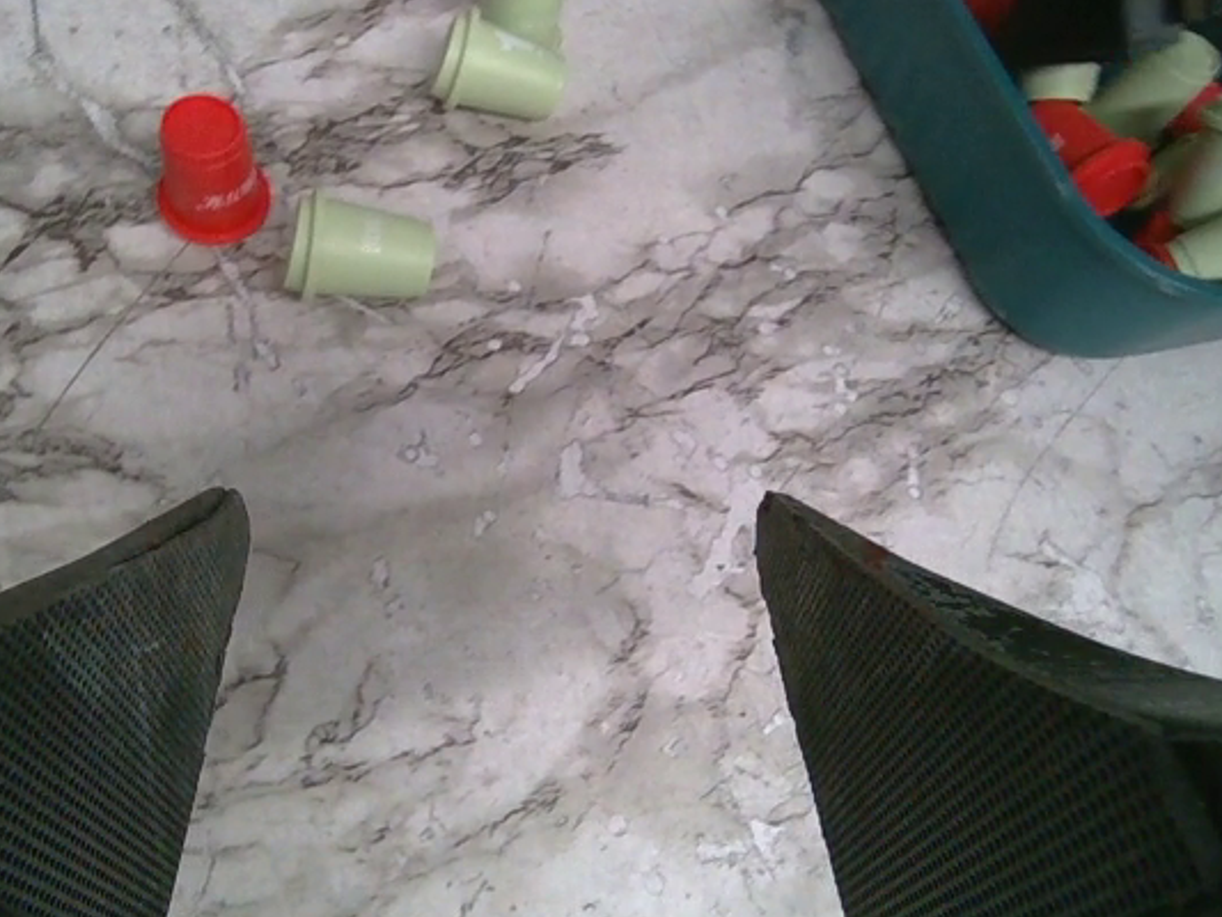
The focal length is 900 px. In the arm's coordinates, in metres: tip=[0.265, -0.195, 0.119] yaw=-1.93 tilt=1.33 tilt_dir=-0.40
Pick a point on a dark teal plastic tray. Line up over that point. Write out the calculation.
Dark teal plastic tray: pixel (1046, 262)
Going straight down, the gripper lands at: (427, 642)
Offset right in the picture ≈ 0.192 m
Offset up in the picture ≈ 0.116 m
Picture right, in the arm's axes = (cos(yaw), sin(yaw)) = (cos(-1.93), sin(-1.93)) = (-0.352, -0.936)
Picture up, in the arm's axes = (-sin(yaw), cos(yaw)) = (0.936, -0.352)
Move = offset right * picture right + offset up * picture up = 0.192 * (-0.352, -0.936) + 0.116 * (0.936, -0.352) = (0.041, -0.221) m
Target = tip + move = (0.265, -0.195) + (0.041, -0.221) = (0.306, -0.416) m
Length of the move = sqrt(0.041^2 + (-0.221)^2) = 0.225 m
Lined up before the move (within 0.02 m)? 0.225 >= 0.02, so no
